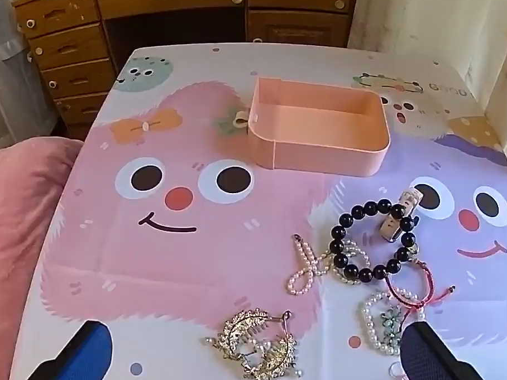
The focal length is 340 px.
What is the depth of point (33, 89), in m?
1.16
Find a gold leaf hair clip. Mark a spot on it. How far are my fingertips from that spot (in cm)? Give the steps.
Where the fingertips would meet: pixel (251, 317), depth: about 13.1 cm
Gold leaf hair clip: pixel (257, 347), depth: about 31.5 cm
Ahead = object depth - fingertip depth = 31.5 - 13.1 = 18.4 cm
Right of the fingertips: about 0.6 cm
Down from the fingertips: about 8.0 cm
Straight-line distance = sqrt(ahead^2 + right^2 + down^2) = sqrt(18.4^2 + 0.6^2 + 8.0^2) = 20.1 cm
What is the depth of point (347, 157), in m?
0.39
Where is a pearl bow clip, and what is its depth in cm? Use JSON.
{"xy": [307, 267], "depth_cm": 35.5}
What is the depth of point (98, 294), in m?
0.34
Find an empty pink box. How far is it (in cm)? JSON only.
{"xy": [319, 126], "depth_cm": 46.7}
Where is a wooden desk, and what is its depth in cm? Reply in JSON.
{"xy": [187, 0], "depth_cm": 91.4}
